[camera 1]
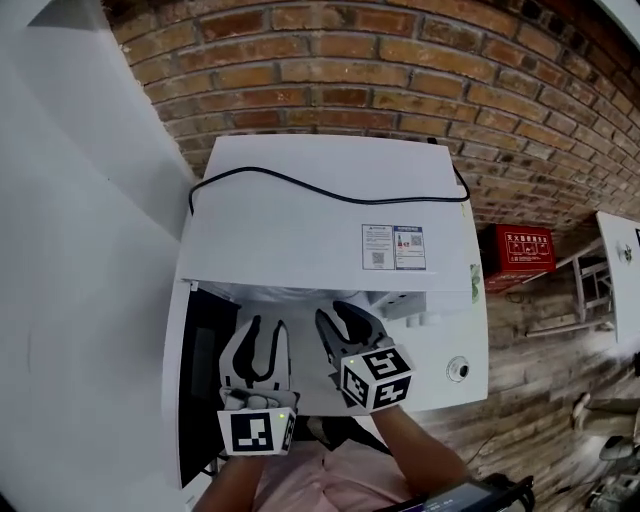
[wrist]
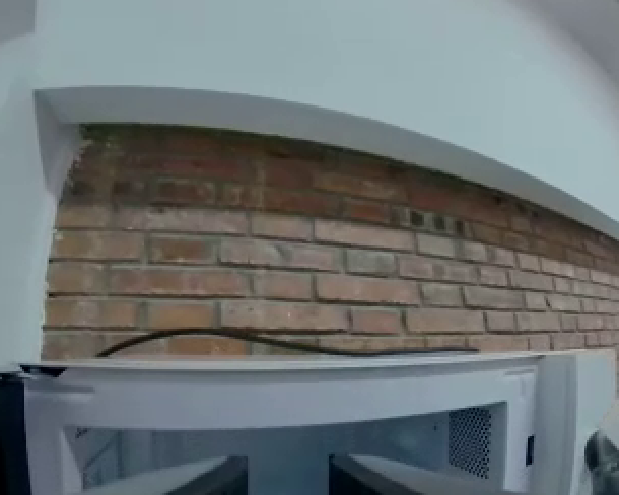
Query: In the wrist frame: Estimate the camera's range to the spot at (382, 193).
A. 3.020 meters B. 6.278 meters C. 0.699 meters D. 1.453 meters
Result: C
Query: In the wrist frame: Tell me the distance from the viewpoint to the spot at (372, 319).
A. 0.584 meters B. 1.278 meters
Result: A
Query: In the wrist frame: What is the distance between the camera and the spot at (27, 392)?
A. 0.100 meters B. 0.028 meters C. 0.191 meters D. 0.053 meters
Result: A
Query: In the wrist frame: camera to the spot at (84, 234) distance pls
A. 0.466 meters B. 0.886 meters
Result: A
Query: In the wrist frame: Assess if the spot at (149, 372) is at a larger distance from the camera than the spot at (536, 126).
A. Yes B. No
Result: B
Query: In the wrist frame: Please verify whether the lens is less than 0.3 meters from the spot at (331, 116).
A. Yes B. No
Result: B
